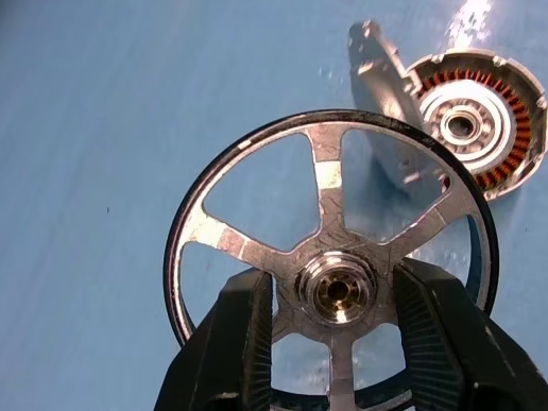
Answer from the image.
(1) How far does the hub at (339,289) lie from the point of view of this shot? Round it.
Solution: About 10 cm.
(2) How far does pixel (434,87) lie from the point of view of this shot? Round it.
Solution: About 24 cm.
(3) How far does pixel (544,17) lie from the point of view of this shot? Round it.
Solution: About 27 cm.
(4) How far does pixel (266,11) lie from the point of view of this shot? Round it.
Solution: About 32 cm.
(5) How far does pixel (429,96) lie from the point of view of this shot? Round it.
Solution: About 24 cm.
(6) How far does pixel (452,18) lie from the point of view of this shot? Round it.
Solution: About 29 cm.
